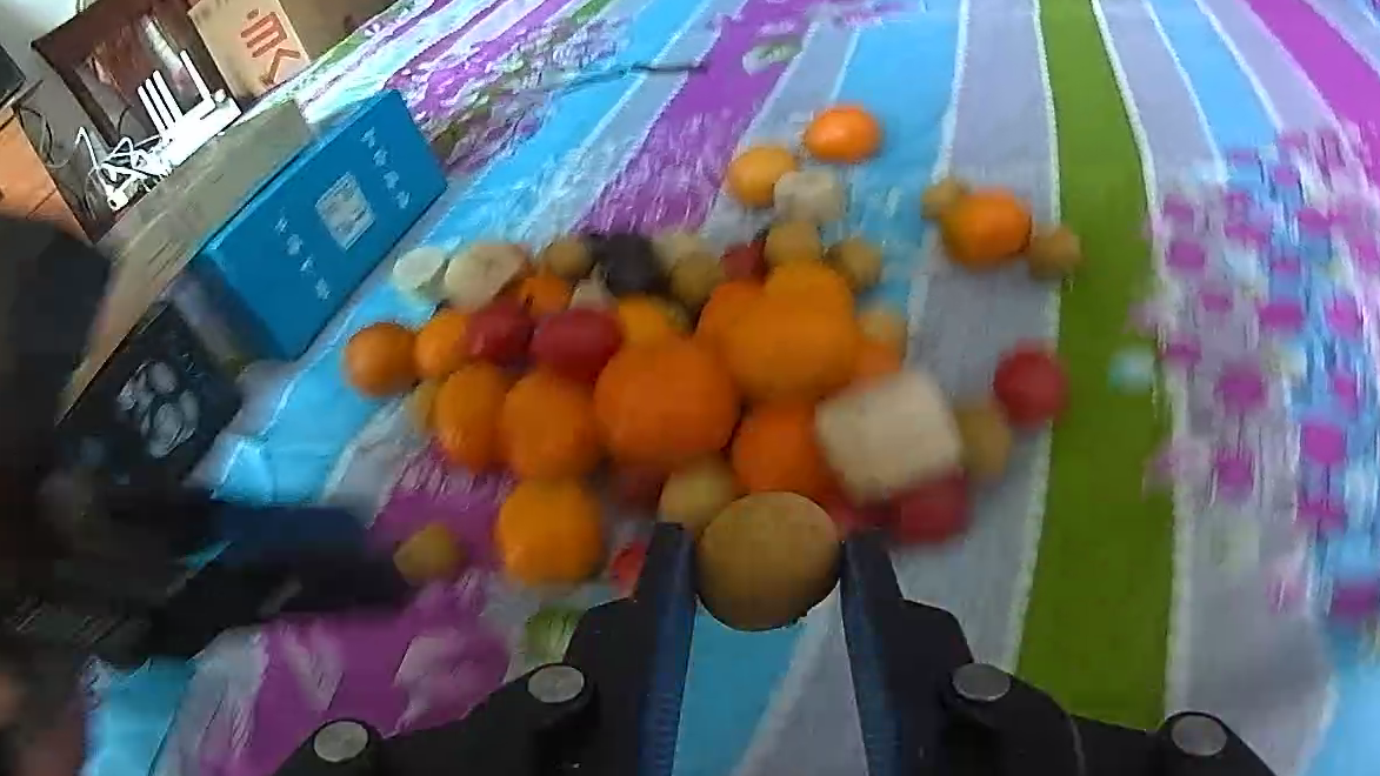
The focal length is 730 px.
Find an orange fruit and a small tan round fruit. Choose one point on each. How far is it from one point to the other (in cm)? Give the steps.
Orange fruit: at (550, 534), depth: about 21.7 cm
Small tan round fruit: at (772, 549), depth: about 12.0 cm
Difference in the image plane: about 7.3 cm
Depth difference = 21.7 - 12.0 = 9.7 cm
Distance = sqrt(difference in the image plane^2 + depth difference^2) = sqrt(7.3^2 + 9.7^2) = 12.1 cm
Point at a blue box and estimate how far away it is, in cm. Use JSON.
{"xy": [321, 226], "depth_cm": 35.8}
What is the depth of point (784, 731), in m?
0.177
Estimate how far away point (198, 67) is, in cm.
126.6
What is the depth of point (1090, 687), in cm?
16.6
